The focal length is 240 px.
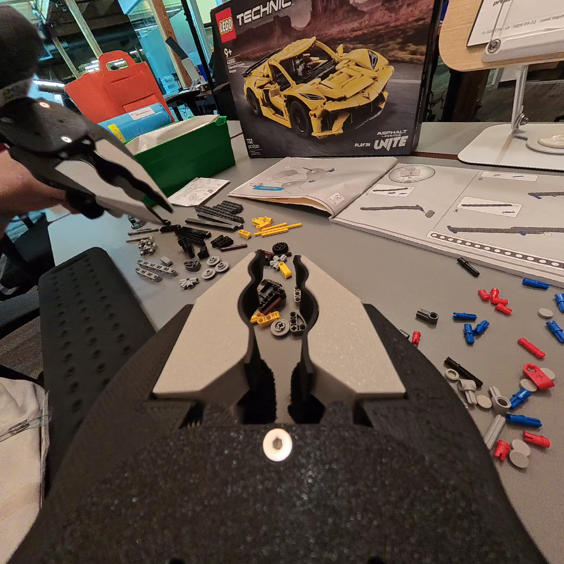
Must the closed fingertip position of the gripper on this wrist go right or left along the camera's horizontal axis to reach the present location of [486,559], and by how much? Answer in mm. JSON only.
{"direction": "right", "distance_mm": 32}

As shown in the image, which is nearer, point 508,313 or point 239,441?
point 239,441

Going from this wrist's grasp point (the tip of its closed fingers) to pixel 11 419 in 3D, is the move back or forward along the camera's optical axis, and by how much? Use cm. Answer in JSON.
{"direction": "forward", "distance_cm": 6.1}

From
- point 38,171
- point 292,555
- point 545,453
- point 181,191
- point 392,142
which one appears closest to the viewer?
point 292,555

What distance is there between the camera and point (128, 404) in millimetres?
61

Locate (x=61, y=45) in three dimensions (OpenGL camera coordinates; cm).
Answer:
(-464.8, 498.8, -498.8)

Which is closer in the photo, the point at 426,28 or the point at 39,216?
the point at 426,28

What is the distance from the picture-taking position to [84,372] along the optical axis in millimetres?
216

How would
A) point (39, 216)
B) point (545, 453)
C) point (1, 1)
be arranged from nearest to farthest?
point (545, 453) < point (39, 216) < point (1, 1)

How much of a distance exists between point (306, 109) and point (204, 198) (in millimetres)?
268

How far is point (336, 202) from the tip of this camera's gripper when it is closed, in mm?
222

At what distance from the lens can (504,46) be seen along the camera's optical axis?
0.870 ft

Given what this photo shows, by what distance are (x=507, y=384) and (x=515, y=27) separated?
1.259 feet

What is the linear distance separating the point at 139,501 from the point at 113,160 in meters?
0.329

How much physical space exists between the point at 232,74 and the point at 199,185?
0.789 ft

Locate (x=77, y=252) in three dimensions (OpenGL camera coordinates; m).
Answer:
(-0.383, 0.055, -0.445)

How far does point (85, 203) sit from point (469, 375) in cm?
39.8

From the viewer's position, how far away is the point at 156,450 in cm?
4.9

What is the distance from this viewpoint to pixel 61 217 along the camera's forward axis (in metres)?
0.611

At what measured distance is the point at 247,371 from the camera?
0.231 ft

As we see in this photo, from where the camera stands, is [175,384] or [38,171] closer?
[175,384]

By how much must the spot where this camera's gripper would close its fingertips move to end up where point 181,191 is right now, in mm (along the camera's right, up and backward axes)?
(-222, 186, -371)

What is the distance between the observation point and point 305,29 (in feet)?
1.274

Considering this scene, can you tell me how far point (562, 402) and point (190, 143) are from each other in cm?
64.1

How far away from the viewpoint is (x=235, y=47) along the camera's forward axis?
463 millimetres

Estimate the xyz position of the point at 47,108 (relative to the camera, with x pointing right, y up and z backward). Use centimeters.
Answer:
(-24.2, 17.9, -24.4)

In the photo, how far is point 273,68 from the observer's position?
45.0 centimetres
